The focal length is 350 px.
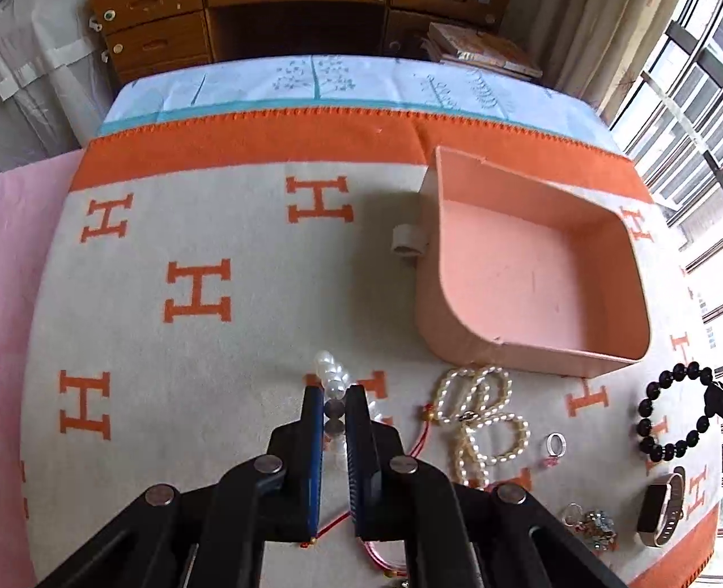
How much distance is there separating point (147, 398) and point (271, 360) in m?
0.082

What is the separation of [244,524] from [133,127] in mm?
363

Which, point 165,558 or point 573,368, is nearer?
point 165,558

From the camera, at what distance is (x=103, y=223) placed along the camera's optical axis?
0.217 meters

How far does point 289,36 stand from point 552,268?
1102mm

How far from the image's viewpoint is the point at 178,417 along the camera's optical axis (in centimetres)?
17.2

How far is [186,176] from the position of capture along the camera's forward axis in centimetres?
24.3

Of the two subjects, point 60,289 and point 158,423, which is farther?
point 60,289

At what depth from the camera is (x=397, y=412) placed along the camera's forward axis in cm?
19.1

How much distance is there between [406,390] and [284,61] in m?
0.370

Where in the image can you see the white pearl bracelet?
(331, 373)

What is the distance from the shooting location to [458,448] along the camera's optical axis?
18.4 cm

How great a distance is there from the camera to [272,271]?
0.218 meters

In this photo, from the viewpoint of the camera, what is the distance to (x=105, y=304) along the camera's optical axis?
192 mm

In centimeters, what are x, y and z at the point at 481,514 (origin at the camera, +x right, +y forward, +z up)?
(2.8, 6.3, -4.8)

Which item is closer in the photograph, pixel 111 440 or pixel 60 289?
pixel 111 440

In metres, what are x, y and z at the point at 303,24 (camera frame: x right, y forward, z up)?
(-0.157, 0.849, 0.860)

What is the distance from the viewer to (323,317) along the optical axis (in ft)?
0.686
